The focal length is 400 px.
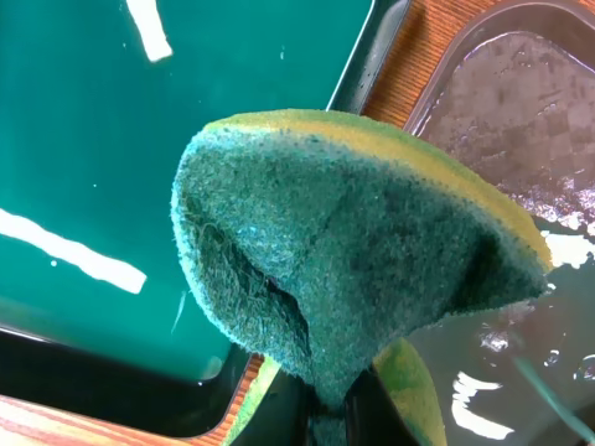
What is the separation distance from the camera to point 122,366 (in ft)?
0.825

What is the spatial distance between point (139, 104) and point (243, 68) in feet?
0.177

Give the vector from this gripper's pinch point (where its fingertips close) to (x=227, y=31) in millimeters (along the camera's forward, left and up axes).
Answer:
(95, 39, 123)

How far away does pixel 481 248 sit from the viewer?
0.067m

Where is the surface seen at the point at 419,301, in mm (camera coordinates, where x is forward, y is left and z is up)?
(72, -22, -14)

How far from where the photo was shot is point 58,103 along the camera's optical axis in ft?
0.665

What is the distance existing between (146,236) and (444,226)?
0.630 feet

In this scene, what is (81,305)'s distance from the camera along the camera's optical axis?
240mm

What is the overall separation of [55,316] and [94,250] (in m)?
0.050

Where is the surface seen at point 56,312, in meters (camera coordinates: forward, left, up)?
(0.242, 0.138, -0.052)

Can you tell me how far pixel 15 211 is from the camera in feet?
0.725

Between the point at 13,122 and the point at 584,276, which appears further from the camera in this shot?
the point at 584,276

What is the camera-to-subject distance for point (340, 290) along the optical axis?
0.071 m

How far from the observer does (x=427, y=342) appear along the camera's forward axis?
0.824 feet

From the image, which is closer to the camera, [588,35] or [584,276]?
[588,35]

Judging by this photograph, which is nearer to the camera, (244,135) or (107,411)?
(244,135)

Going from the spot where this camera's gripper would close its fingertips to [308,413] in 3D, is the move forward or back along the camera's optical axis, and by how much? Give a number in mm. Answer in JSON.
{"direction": "back", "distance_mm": 22}

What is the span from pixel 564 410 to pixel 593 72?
0.231 m

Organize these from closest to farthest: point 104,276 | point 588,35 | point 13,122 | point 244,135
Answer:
point 244,135 < point 588,35 < point 13,122 < point 104,276

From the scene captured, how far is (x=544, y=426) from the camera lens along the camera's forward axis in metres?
0.277

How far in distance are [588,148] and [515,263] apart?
194mm

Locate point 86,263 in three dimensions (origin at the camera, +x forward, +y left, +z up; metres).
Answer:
(0.231, 0.116, -0.022)

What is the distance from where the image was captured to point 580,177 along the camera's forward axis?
0.214 m

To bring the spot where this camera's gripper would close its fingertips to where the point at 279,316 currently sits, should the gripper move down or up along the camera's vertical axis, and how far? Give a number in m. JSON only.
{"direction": "up", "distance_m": 0.017}

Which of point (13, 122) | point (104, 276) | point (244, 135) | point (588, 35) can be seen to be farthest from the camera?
point (104, 276)

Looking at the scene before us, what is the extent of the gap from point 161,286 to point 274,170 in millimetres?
191

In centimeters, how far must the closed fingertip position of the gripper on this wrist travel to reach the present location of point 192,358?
17.9
